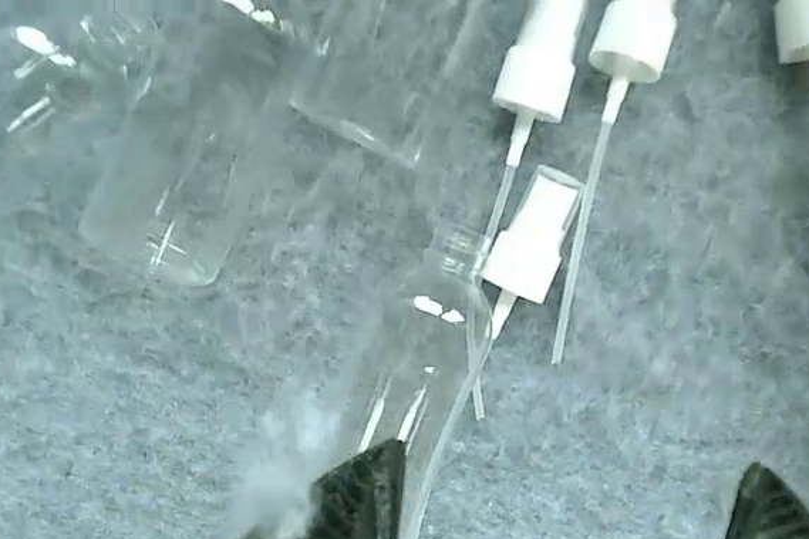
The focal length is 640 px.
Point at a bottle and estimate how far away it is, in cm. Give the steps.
Location: (418, 366)
Opposite edges: (354, 366), (462, 406)
Size in pixels = sqrt((462 - 354)^2 + (406 - 366)^2) = 115 px
Real size ≈ 4.2 cm
Depth = focal length * real size / size in pixels = 640 * 4.2 / 115 = 23.4 cm
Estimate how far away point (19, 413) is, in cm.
23.8
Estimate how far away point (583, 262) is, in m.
0.223
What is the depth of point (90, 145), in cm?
22.2
